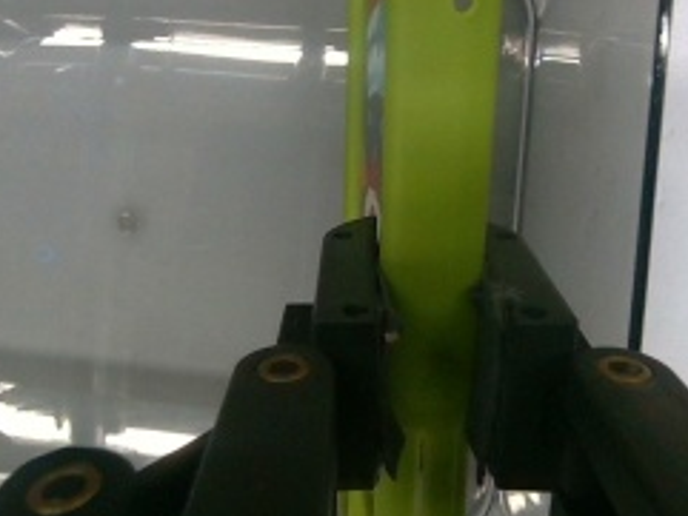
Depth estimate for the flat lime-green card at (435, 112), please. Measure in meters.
approx. 0.08 m
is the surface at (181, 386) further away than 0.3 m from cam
no
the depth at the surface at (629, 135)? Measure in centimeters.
approx. 17 cm
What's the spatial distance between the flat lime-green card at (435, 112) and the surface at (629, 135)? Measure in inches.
approx. 5 in
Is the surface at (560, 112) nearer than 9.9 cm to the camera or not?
no
